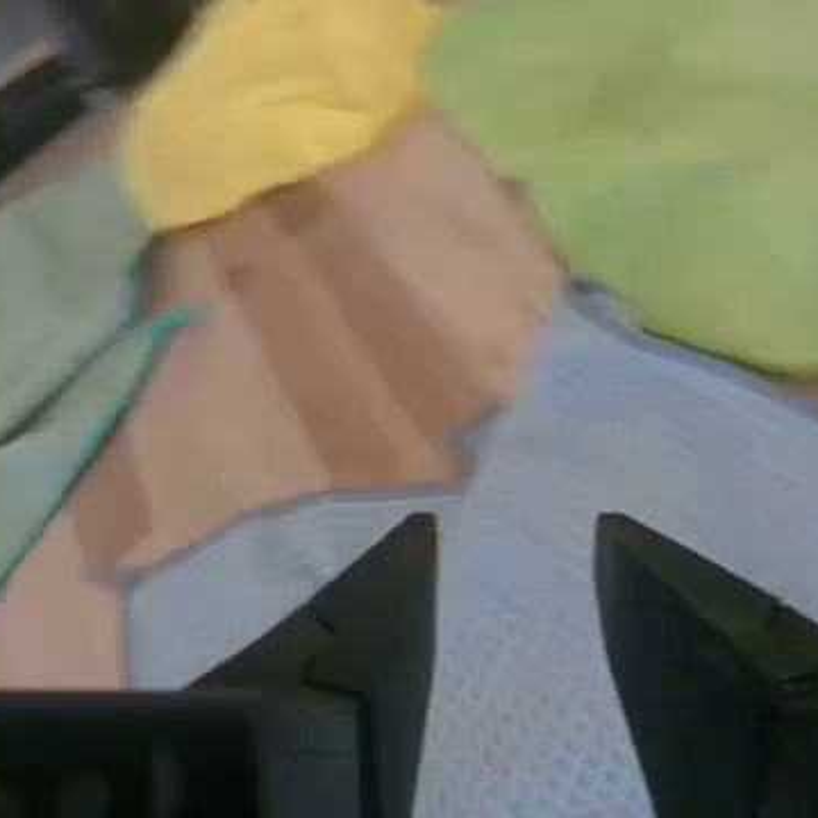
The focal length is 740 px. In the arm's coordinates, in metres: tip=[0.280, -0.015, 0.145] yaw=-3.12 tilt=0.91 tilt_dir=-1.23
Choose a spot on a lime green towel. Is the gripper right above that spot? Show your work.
Lime green towel: at (748, 144)
Going straight down, the gripper lands at: (668, 684)
Error right in the image ≈ 0.066 m
Error up in the image ≈ 0.226 m
Image right, in the arm's axes = (cos(yaw), sin(yaw)) = (cos(-3.12), sin(-3.12)) = (-1.000, -0.022)
Image up, in the arm's axes = (-sin(yaw), cos(yaw)) = (0.022, -1.000)
Move = error right × image right + error up × image up = 0.066 × (-1.000, -0.022) + 0.226 × (0.022, -1.000) = (-0.061, -0.227) m
Target = tip + move = (0.280, -0.015) + (-0.061, -0.227) = (0.219, -0.242) m
Distance to move = √((-0.061)² + (-0.227)²) = 0.235 m
Lined up (within 0.02 m)? 0.235 ≥ 0.02, so no
